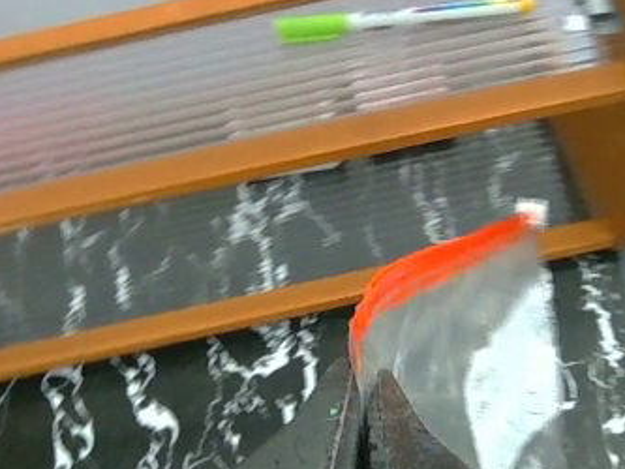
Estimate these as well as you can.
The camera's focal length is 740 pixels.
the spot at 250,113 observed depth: 39 centimeters
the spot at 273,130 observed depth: 38 centimeters
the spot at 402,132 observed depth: 36 centimeters
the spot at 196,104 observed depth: 41 centimeters
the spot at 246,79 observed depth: 41 centimeters
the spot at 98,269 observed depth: 55 centimeters
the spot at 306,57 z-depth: 41 centimeters
